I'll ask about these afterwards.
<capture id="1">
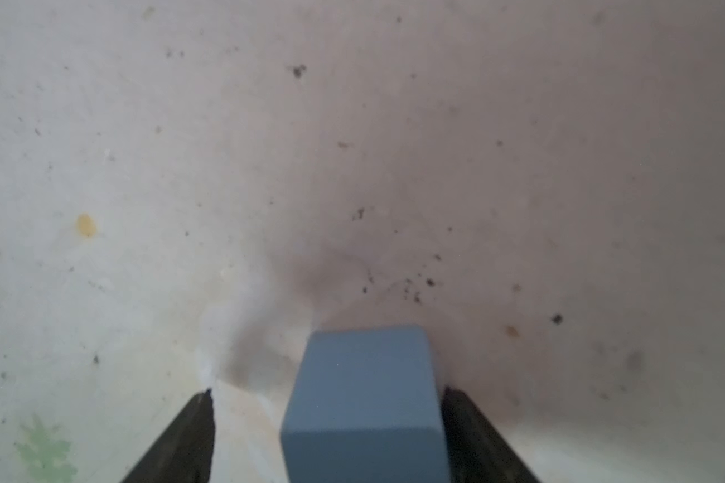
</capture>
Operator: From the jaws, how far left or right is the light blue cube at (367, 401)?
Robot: right 0.9cm
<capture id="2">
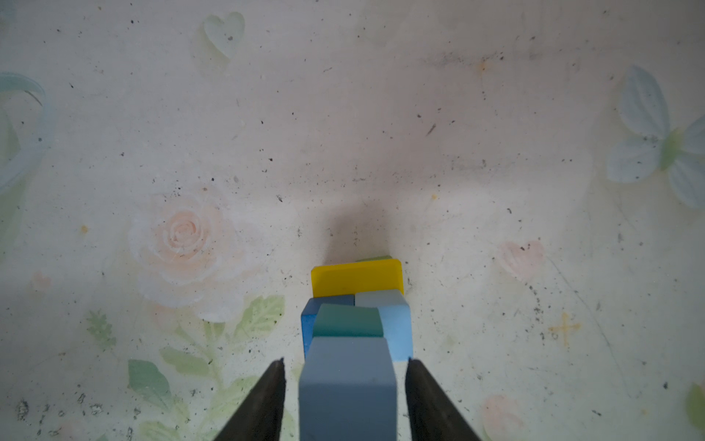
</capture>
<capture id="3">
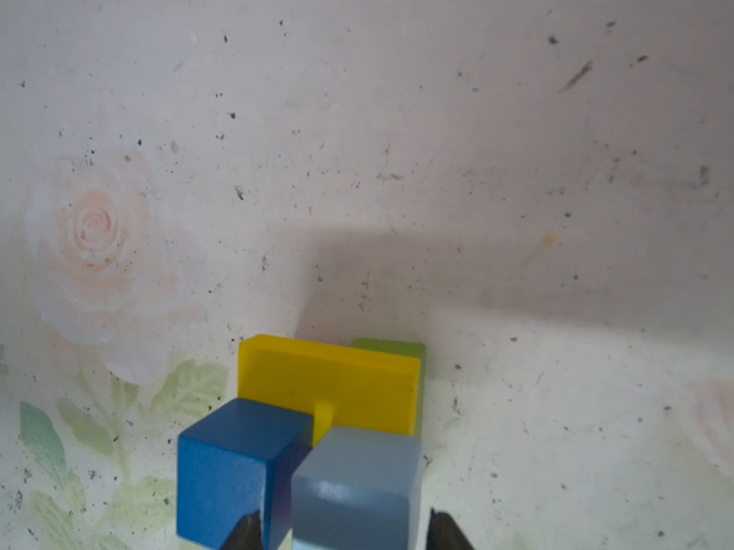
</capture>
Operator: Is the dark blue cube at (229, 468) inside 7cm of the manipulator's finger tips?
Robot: yes
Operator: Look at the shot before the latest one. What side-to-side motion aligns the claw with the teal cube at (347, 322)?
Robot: right 0.2cm
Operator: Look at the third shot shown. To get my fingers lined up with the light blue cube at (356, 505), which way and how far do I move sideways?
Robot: right 0.4cm
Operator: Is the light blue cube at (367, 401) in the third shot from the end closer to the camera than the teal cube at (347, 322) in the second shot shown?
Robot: yes
